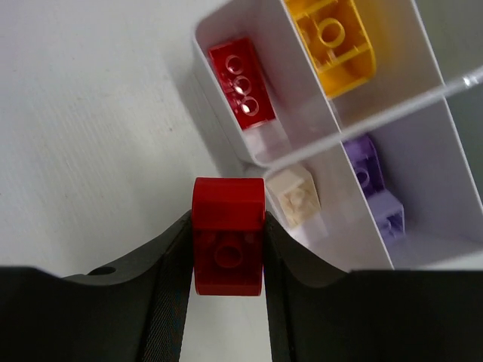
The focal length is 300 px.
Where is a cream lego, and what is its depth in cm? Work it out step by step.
Location: (296, 194)
Edge pixels: (279, 203), (314, 185)
Size in the image = √((314 - 279)² + (203 - 185)²) = 39 px
Physical size ≈ 3.1 cm
Distance = focal length × physical size / size in the image = 300 × 3.1 / 39 = 23.8 cm
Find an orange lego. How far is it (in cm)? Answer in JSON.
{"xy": [336, 38], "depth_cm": 15.8}
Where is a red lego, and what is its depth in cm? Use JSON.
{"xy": [227, 226], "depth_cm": 12.6}
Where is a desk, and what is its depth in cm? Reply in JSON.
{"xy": [90, 136], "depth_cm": 22.8}
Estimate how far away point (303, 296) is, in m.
0.051
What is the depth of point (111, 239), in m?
0.239
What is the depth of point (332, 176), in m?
0.197
